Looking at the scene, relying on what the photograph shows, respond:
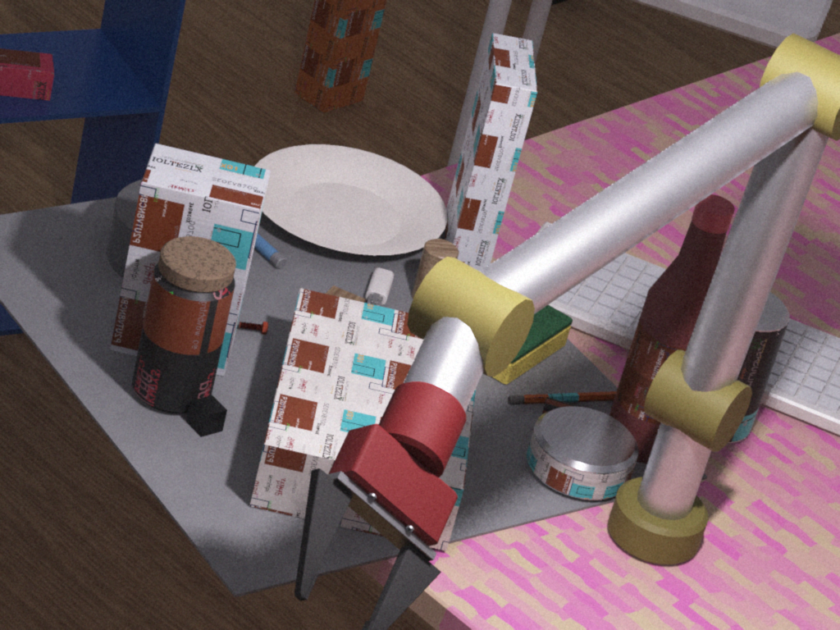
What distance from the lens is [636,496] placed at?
2116mm

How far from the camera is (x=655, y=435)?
2197mm

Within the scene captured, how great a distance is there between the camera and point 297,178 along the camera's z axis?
244.8cm

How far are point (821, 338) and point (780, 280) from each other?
0.12 metres

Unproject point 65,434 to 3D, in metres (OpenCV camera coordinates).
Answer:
(-0.421, 0.142, 3.250)

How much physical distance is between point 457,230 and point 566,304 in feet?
0.37

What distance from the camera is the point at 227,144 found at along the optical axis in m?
3.89

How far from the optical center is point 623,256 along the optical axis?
244.1cm

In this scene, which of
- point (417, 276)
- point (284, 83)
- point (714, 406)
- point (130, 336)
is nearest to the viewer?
point (714, 406)

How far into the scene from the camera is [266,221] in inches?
94.17

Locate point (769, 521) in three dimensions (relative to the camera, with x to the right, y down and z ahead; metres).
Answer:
(0.280, 0.165, 2.188)

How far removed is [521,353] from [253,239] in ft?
0.87

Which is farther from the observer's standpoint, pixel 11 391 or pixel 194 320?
pixel 11 391

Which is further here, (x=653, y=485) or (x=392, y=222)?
(x=392, y=222)

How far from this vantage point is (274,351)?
2230mm

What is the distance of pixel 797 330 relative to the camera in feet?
7.88

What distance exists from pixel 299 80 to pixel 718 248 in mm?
1974
